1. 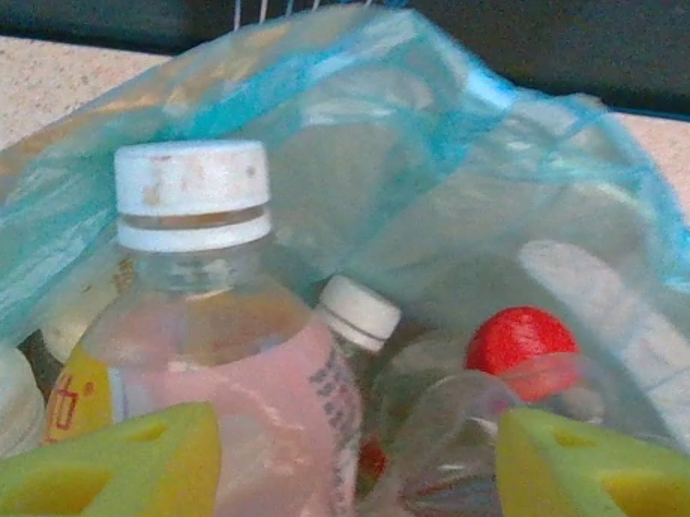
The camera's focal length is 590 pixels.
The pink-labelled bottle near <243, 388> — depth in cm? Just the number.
12.5
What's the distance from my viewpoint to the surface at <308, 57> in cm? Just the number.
12.7
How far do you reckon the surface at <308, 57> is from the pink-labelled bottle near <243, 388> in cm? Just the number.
7.3
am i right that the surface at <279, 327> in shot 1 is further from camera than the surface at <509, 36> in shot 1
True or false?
False
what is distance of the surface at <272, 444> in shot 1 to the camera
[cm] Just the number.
12.6
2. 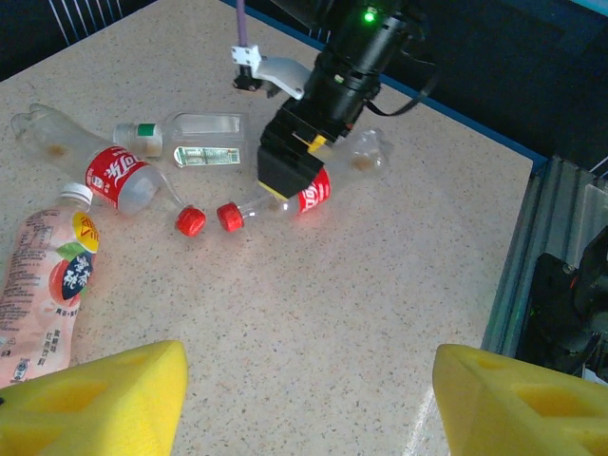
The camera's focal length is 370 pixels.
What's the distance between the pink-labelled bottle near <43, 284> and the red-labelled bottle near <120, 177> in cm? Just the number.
12.6
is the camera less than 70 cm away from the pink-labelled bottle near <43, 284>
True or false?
True
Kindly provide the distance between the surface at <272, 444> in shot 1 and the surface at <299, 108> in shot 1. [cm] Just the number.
8.1
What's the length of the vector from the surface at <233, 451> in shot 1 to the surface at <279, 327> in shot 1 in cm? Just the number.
2.8
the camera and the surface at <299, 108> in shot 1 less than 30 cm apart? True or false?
True
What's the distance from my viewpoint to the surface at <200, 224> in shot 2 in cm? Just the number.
40.0
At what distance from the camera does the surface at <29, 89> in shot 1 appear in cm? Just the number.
42.0
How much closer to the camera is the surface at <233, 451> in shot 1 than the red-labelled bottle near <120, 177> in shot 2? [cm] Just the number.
26.0
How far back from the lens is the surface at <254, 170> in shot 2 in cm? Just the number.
49.0
